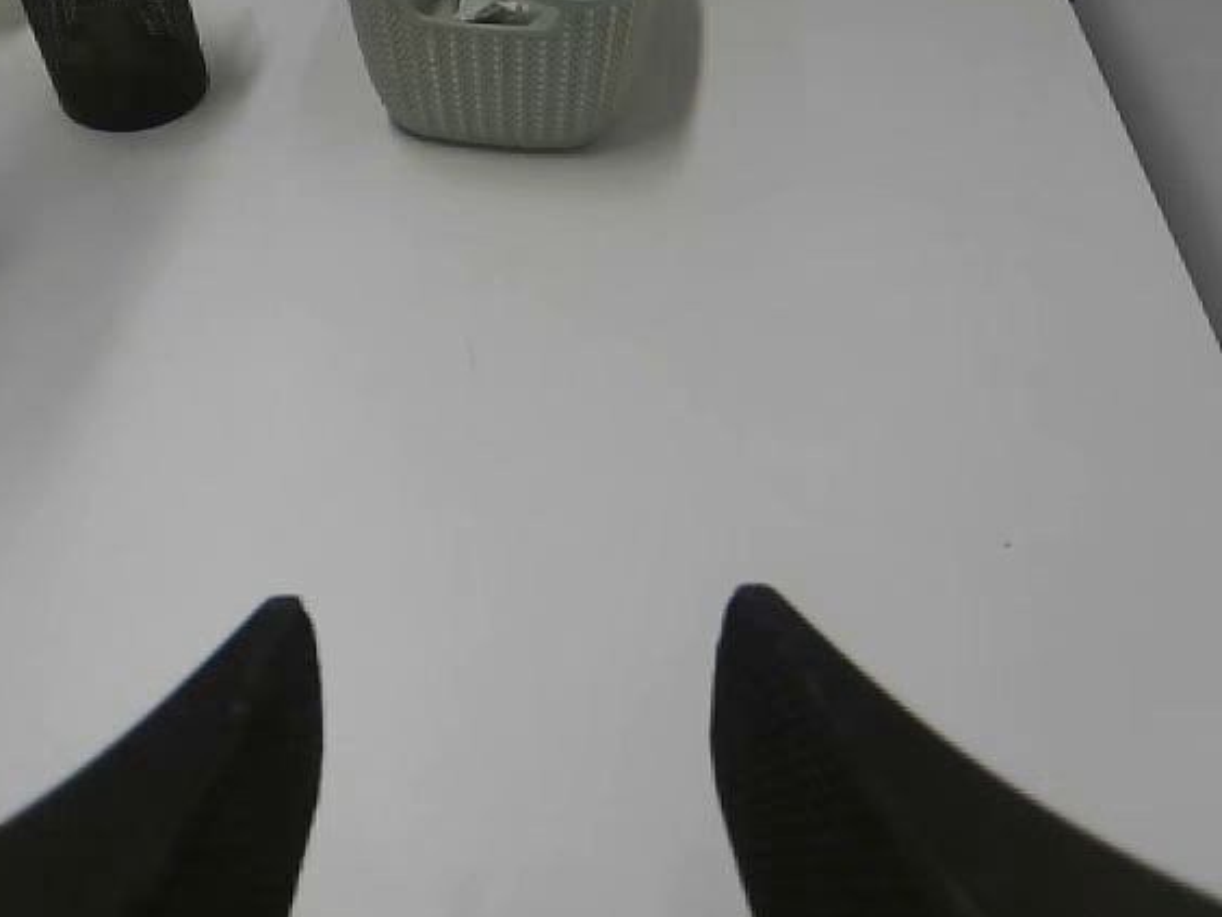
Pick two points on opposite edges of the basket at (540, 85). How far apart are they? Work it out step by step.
True size ≈ 13.0 cm
Opposite edges: (365, 60), (638, 60)
Size in pixels = 638 − 365 = 273 px
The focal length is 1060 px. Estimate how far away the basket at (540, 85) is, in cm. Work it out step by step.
Distance = focal length × true size ÷ size in pixels = 1060 × 13.0 ÷ 273 = 50.5 cm
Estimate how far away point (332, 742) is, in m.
0.338
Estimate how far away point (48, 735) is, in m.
0.340
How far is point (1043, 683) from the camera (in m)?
0.352
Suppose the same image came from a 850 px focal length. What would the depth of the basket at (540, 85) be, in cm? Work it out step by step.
Distance = focal length × true size ÷ size in pixels = 850 × 13.0 ÷ 273 = 40.5 cm
